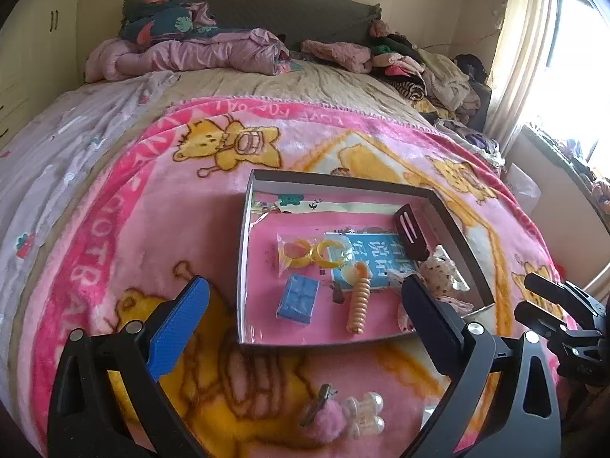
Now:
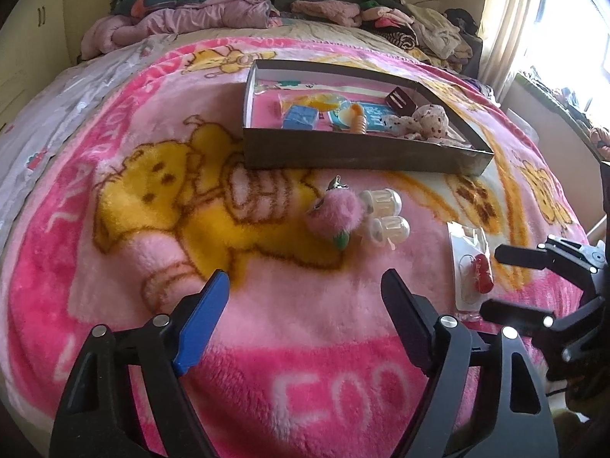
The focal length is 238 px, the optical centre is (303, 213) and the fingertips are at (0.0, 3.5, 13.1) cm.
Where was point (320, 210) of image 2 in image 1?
[309, 429]
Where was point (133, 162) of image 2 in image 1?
[126, 313]
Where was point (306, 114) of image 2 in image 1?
[306, 294]
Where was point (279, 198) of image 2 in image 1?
[274, 395]
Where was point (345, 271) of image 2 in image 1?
[326, 448]
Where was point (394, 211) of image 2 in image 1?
[375, 413]
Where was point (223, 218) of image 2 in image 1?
[226, 415]
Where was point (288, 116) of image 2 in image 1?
[285, 301]
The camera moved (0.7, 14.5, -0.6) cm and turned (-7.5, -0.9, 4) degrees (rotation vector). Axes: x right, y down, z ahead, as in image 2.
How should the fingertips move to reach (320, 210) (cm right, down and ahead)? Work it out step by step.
Match in image 1: (309, 429)
Lens distortion: too large to triangulate
Depth ≈ 14.6 cm
Right of the camera = (x - centre x) * depth / focal length = (320 - 303) * 14.6 / 238 = 1.0 cm
Down from the camera = (y - centre y) * depth / focal length = (210 - 213) * 14.6 / 238 = -0.2 cm
From the fingertips = (right, down, depth) - fingertips = (1.0, -0.2, 14.6) - (0.0, 3.5, 13.1) = (1.0, -3.7, 1.5) cm
Would the fingertips close on that exact spot? no
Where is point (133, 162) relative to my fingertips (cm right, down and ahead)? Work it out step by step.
Match in image 1: (126, 313)
Lens distortion: too large to triangulate
Depth ≈ 19.6 cm
Right of the camera ≈ -17.7 cm
Down from the camera ≈ -5.4 cm
From the fingertips = (right, down, depth) - fingertips = (-17.7, -5.4, 19.6) - (0.0, 3.5, 13.1) = (-17.7, -8.9, 6.5) cm
Would the fingertips close on that exact spot? no
